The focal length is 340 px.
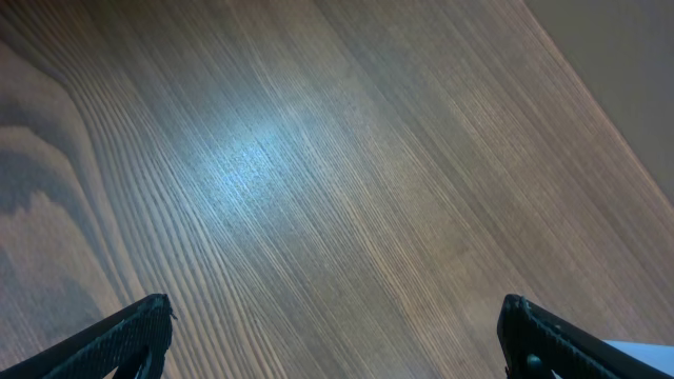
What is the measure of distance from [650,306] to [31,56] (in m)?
0.71

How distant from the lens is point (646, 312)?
0.39 metres

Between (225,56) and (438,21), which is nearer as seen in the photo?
(225,56)

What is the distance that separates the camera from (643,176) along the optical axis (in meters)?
0.43

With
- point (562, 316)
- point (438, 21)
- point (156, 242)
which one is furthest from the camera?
point (438, 21)

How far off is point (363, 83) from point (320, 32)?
8.0 centimetres

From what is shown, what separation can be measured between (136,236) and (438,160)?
0.32 meters

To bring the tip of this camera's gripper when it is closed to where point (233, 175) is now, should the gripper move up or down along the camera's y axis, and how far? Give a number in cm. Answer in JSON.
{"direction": "up", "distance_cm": 4.9}

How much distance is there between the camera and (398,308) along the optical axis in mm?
337

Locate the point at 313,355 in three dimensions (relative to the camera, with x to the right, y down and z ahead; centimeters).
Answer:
(-2.2, 15.1, 31.2)

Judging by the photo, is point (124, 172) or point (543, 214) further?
point (543, 214)

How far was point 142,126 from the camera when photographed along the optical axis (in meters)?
0.33

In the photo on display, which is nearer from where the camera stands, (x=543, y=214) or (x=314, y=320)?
(x=314, y=320)

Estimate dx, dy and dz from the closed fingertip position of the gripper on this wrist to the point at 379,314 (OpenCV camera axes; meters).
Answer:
(0.042, 0.087, 0.237)

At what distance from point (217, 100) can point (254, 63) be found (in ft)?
0.19

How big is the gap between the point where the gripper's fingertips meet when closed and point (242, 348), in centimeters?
24.8

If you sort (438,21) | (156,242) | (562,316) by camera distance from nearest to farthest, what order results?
(156,242), (562,316), (438,21)

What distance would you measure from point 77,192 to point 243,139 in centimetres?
15.7

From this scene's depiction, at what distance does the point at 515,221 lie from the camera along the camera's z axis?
0.39 m

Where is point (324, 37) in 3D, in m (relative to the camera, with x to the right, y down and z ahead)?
(-0.015, -0.179, 0.398)

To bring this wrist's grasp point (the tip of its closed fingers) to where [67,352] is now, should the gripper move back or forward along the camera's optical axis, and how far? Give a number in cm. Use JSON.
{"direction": "back", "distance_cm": 3.3}

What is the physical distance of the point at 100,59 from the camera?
1.123 feet

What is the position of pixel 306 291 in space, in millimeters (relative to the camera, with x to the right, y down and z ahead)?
(-29, 95, 325)

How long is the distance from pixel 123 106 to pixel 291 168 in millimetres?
176

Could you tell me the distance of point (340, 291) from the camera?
1.086 feet

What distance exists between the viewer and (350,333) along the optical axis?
323 mm

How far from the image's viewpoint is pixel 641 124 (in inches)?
17.79
